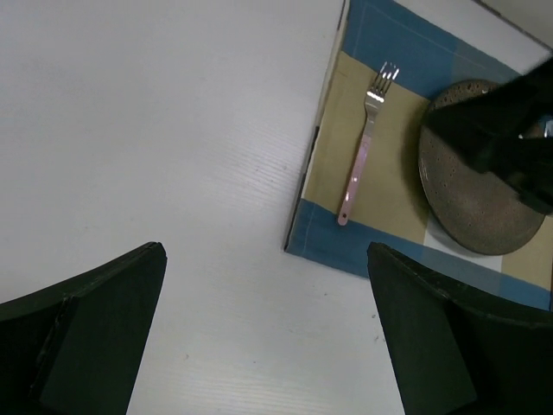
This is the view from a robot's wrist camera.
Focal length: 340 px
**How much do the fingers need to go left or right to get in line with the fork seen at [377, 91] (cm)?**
13.2 cm to the right

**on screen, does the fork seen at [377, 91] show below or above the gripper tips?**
above

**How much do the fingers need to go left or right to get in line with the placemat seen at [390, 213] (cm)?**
14.5 cm to the right

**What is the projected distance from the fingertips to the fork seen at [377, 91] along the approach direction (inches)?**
12.1 in

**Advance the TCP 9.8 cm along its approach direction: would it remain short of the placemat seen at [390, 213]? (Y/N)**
Y

